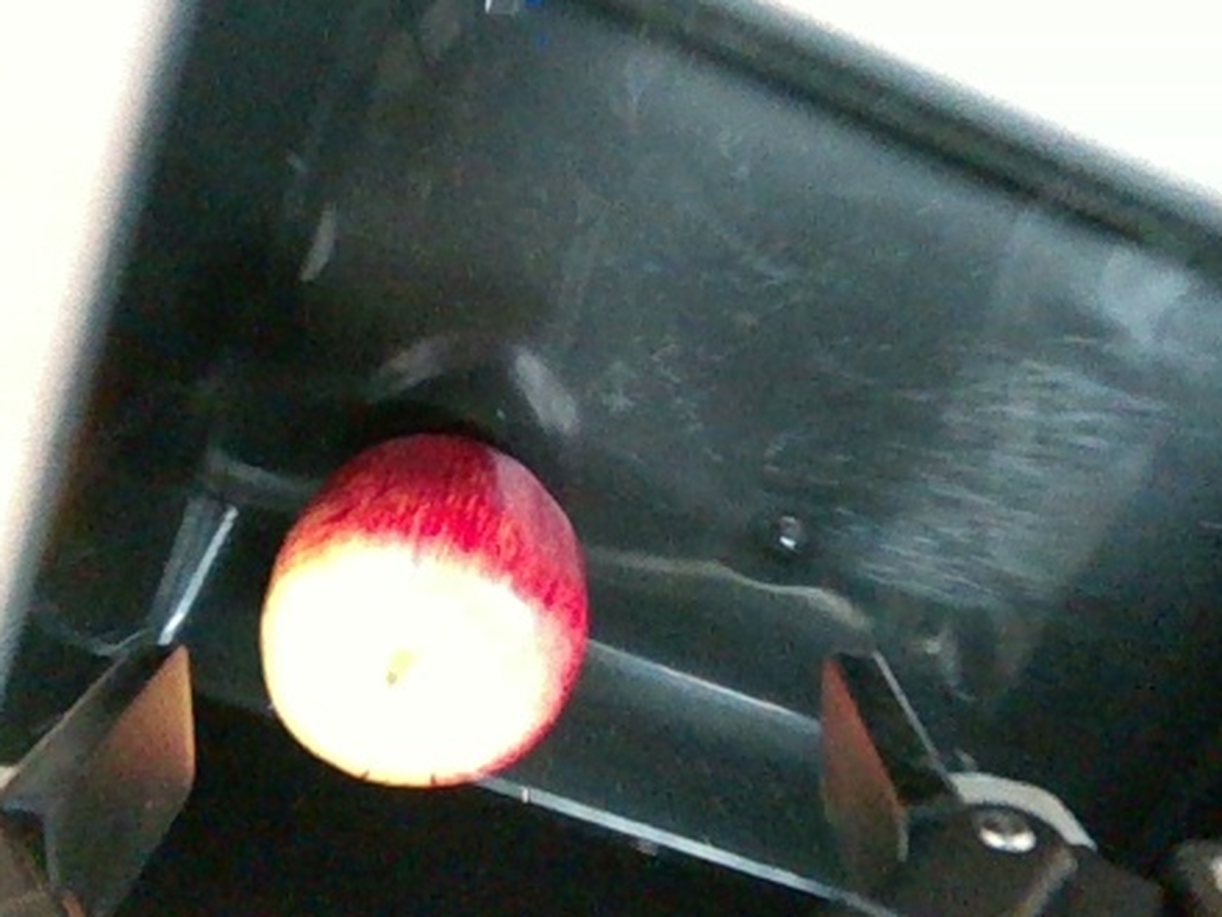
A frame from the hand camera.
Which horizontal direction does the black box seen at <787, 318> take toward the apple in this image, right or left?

Left

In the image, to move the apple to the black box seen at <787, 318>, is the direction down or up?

Up

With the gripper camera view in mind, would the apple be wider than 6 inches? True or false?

False

